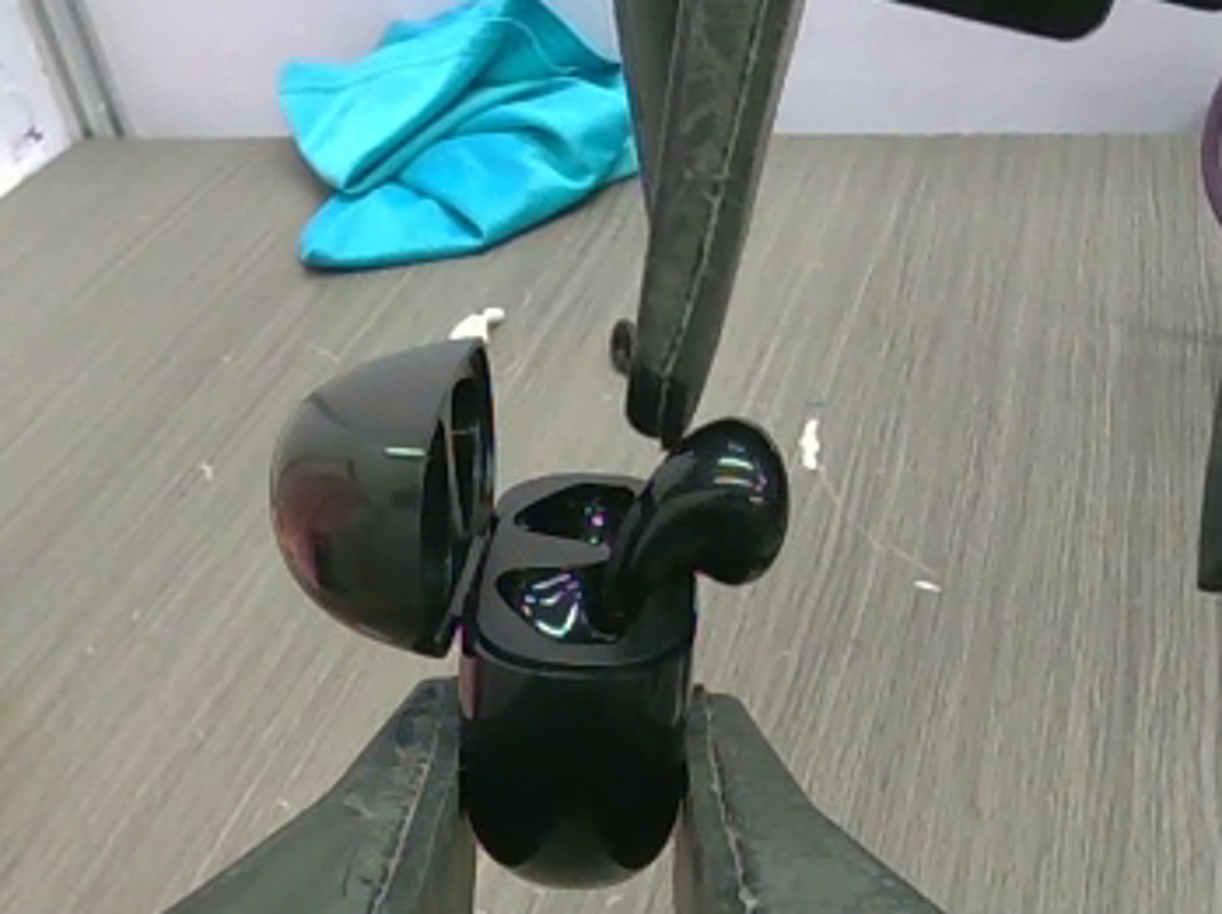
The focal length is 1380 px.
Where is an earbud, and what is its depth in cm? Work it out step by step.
Pixel: (709, 516)
Edge pixels: (613, 544), (785, 482)
Size in pixels = sqrt((785 - 613)^2 + (544 - 482)^2) = 183 px
Real size: about 1.6 cm
Distance from the camera = focal length * real size / size in pixels = 1380 * 1.6 / 183 = 12.1 cm
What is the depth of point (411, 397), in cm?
12.1
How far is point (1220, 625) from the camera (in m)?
0.416
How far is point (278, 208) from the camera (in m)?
0.767
